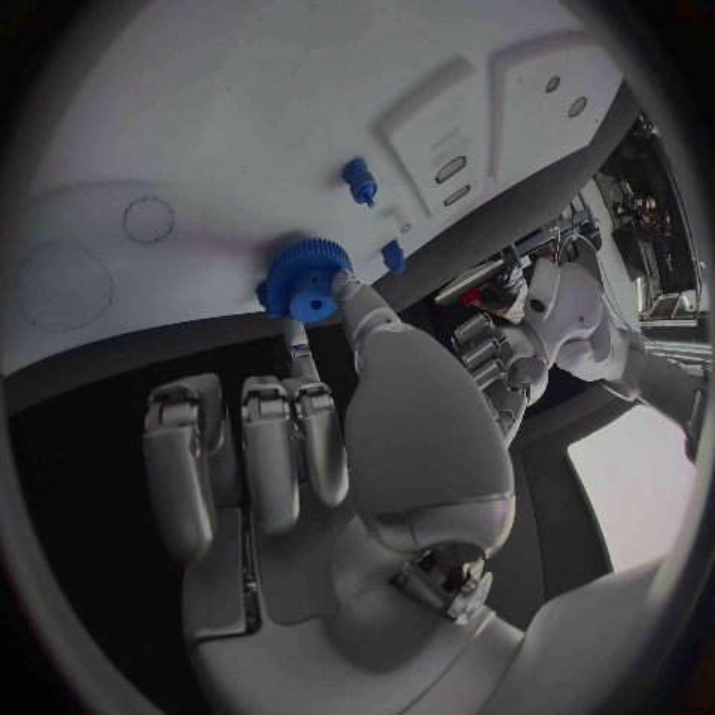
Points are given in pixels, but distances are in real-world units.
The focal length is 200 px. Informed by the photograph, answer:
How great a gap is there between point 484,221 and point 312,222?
0.861ft

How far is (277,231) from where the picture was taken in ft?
0.348

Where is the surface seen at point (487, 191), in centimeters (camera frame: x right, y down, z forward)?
(13.4, -13.2, 14.4)

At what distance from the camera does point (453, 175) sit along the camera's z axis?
10.6 cm

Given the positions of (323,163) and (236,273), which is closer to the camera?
(323,163)

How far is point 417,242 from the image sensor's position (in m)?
0.207

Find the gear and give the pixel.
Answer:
[304,282]

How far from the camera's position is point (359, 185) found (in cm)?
8.6

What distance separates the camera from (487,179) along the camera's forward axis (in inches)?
4.87

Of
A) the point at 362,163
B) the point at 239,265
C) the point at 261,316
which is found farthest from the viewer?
the point at 261,316

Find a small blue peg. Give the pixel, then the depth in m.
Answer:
(358, 179), 0.086 m

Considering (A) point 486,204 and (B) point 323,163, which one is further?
(A) point 486,204

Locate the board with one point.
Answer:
(225, 121)

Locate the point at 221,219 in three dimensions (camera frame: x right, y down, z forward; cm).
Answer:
(-6.3, -5.4, 7.6)

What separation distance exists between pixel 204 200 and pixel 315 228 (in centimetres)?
7.1

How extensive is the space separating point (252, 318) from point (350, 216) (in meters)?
0.138

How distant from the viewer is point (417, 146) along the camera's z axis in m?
0.079

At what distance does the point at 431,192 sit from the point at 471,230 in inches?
7.13

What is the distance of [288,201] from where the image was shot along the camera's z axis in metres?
0.090

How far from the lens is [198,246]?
8.0 centimetres
